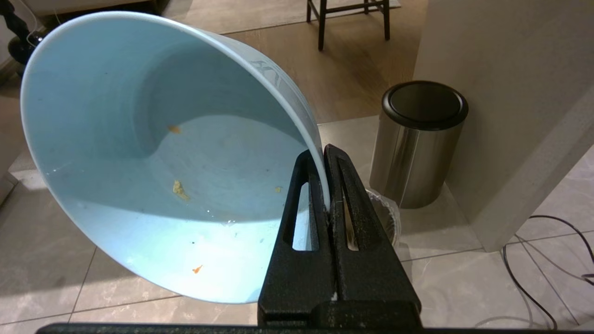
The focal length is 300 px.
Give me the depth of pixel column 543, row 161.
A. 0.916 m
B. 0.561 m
B.
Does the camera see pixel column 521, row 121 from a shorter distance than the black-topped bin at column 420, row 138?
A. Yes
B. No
A.
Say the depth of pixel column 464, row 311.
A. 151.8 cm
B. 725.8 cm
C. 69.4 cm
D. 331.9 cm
C.
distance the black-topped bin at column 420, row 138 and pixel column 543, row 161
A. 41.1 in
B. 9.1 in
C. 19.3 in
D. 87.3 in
B.
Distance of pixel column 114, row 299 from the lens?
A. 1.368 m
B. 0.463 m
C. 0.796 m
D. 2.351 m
C.
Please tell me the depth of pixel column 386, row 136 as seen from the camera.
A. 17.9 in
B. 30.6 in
B.
